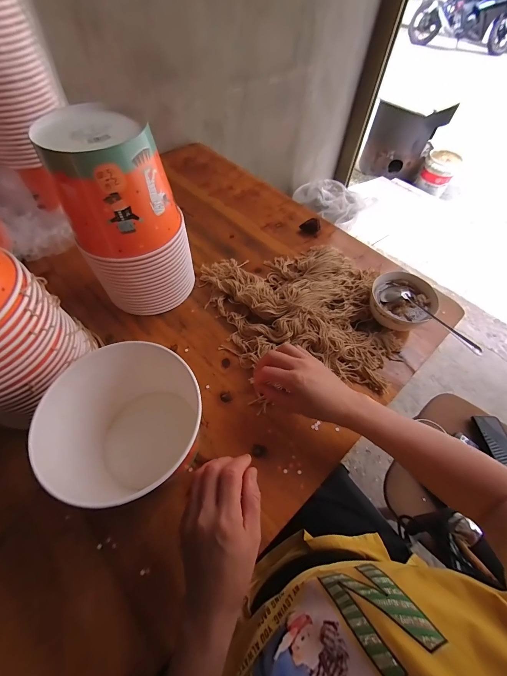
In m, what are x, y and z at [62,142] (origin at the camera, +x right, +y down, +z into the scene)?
(-0.216, -0.222, 0.316)

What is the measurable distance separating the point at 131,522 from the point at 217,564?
0.535 feet

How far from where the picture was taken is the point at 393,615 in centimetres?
20.9

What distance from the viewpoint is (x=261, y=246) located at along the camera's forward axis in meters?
0.61

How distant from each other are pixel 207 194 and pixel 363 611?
2.551 feet

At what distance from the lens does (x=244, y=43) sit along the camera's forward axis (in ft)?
2.55

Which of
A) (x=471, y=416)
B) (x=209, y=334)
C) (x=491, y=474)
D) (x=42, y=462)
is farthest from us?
(x=471, y=416)

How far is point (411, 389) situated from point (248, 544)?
3.775ft

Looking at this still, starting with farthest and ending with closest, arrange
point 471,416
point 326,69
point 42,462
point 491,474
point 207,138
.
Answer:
1. point 326,69
2. point 207,138
3. point 471,416
4. point 491,474
5. point 42,462

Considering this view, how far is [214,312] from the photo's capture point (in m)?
0.51

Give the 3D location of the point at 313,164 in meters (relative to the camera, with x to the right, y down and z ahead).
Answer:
(0.276, -0.796, 1.282)

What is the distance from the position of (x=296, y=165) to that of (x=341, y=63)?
1.144 feet

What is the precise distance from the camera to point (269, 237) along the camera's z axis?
24.47 inches

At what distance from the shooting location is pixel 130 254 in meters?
0.39

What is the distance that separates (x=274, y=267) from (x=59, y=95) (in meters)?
0.47

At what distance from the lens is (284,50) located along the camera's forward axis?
86.8 cm

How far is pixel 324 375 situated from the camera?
36.6 centimetres

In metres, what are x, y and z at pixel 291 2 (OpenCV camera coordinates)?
(0.108, -0.958, 0.797)

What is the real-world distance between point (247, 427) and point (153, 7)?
3.020 feet

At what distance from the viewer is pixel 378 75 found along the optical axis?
109.9cm

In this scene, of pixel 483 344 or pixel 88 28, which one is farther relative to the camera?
pixel 483 344

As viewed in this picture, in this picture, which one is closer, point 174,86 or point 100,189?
point 100,189

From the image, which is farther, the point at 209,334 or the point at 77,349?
the point at 209,334
